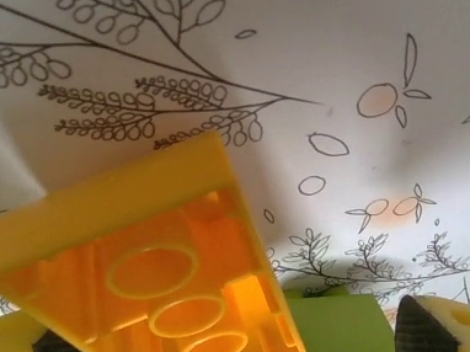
Q1. A person faces the camera. To push the orange studded brick located at <145, 277> toward the green studded brick located at <330, 345>, which way should they slide it, their right or left?
A1. left

Q2. To guard the orange studded brick located at <145, 277> against a sideways collision with the green studded brick located at <330, 345>, on which side of the orange studded brick located at <145, 277> should a bumper go, left or right?
A2. right

Q3. If they were exactly equal in size, which would fill more of the frame: the green studded brick located at <330, 345> or the orange studded brick located at <145, 277>?
A3. the orange studded brick

